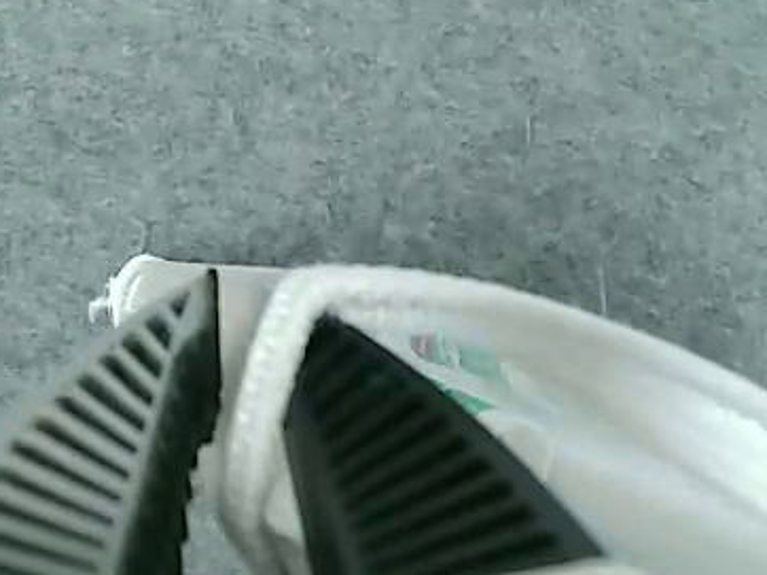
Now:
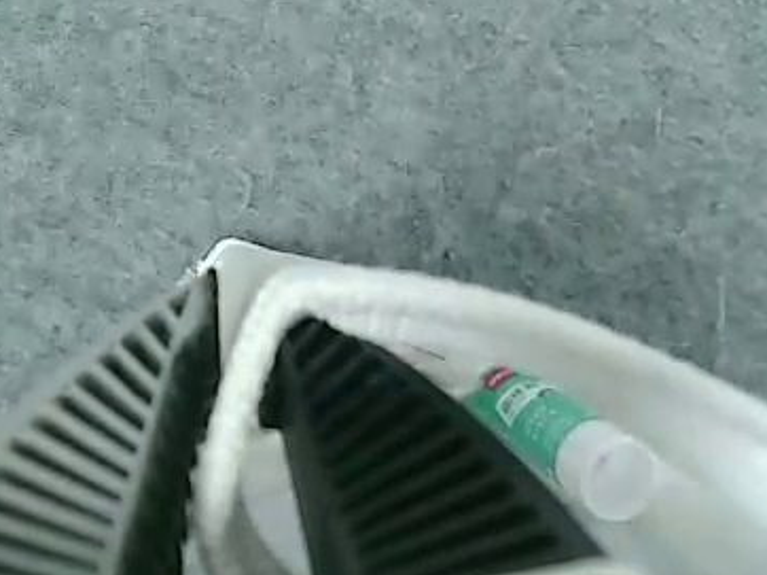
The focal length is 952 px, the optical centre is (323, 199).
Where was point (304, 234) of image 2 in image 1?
hidden
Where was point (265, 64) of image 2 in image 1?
[150, 114]
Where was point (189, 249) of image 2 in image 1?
[91, 297]
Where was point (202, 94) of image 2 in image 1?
[91, 149]
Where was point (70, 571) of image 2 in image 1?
on the gripper
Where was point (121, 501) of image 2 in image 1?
on the gripper
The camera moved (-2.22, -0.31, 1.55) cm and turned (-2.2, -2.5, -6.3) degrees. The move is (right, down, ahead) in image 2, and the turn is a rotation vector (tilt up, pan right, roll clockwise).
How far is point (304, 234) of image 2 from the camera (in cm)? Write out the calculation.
Match in image 1: hidden, so can't triangulate
Depth ≈ 30.7 cm
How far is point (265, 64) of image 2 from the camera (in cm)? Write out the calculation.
Match in image 1: (150, 114)
Lens distortion: small
Corrected for the turn = (150, 114) rotated by (2.2, 2.5, 6.3) degrees = (204, 62)
Parallax in x = 204 − 265 = -61 px
Pixels from centre = 204 − 323 = -119 px
Depth = (focal length × move right − pixels from centre × move ahead) ÷ parallax = (952 × (-2.22) − (-119) × 1.55) ÷ (-61) = (-2113.44 − (-184.45)) ÷ (-61) = -1928.99 ÷ (-61) = 31.6 cm
